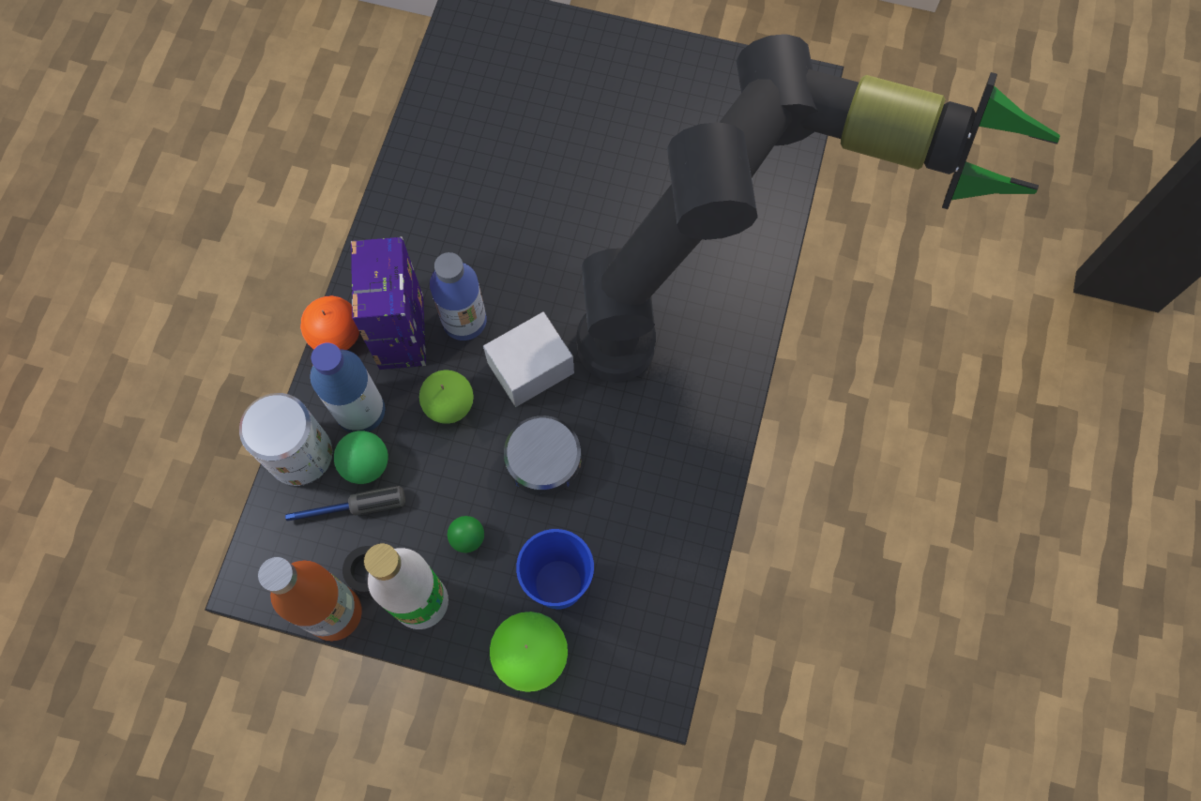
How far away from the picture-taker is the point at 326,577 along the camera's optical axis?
107.3 centimetres

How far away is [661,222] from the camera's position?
100.7 centimetres

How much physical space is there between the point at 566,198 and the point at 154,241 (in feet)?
4.010

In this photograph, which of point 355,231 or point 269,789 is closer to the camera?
point 355,231

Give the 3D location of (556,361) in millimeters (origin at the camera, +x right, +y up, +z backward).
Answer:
(-48, 43, -1241)

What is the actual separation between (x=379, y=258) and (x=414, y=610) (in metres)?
0.367

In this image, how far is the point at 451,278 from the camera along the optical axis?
1.176 meters

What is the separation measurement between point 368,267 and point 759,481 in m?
1.097

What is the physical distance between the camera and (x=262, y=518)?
1239 mm

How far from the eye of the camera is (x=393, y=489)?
1226 millimetres

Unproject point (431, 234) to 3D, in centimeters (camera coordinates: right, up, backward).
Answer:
(-20.5, 20.0, -135.4)

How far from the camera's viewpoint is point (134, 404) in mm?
2131

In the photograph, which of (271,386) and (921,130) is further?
(271,386)

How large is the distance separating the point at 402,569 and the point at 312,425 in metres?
0.237

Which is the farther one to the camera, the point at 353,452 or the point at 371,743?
the point at 371,743

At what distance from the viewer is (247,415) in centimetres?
116.3

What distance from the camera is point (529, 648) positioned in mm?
1120
